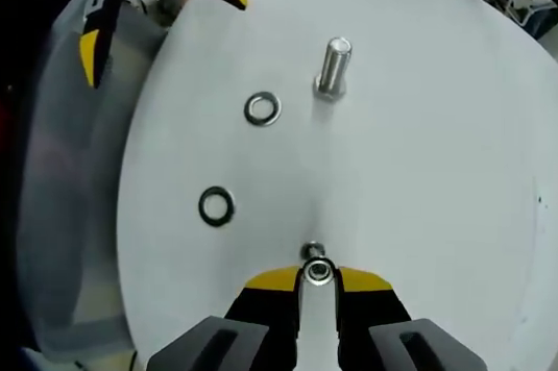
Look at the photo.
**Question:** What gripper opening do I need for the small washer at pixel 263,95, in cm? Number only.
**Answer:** 3.5

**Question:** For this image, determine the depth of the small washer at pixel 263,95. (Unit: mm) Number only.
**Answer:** 199

